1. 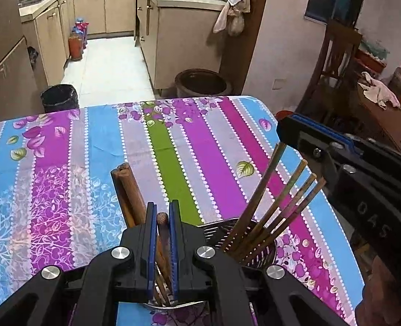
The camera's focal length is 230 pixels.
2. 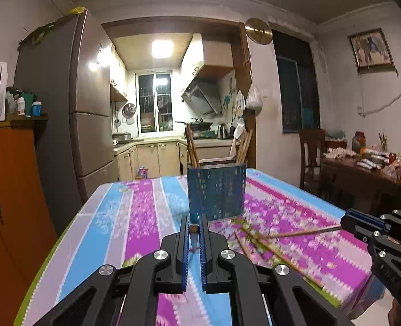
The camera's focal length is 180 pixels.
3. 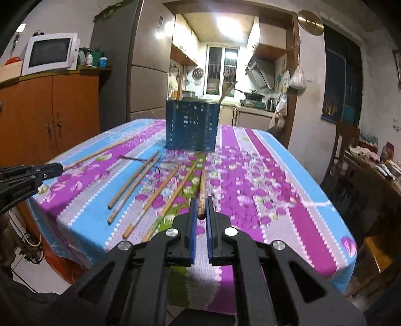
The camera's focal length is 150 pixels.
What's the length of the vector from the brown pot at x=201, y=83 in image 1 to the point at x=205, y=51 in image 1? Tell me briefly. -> It's about 0.8 feet.
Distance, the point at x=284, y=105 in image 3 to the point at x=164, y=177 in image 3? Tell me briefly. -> They're about 5.2 feet apart.
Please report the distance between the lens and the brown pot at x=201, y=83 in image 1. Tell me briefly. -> Its depth is about 5.3 feet.
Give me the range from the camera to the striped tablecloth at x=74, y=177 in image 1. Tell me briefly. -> 1.2 feet or so.
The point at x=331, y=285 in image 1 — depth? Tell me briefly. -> About 1.1 feet from the camera.
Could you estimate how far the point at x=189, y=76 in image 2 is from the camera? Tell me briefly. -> 8.3 feet or so.
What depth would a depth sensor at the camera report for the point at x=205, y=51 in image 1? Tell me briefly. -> Depth: 5.1 feet.
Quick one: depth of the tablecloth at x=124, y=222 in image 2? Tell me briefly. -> The depth is 1.4 feet.
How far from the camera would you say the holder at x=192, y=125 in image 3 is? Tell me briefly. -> The depth is 1.3 feet.
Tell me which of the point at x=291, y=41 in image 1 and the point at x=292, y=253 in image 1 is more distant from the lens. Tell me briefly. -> The point at x=291, y=41 in image 1 is the more distant one.
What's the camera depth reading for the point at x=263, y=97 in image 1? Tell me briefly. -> It's 5.6 feet away.
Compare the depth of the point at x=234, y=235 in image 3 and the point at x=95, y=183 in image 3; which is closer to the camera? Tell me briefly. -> The point at x=234, y=235 in image 3.
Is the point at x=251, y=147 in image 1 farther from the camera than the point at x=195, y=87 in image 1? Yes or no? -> No.
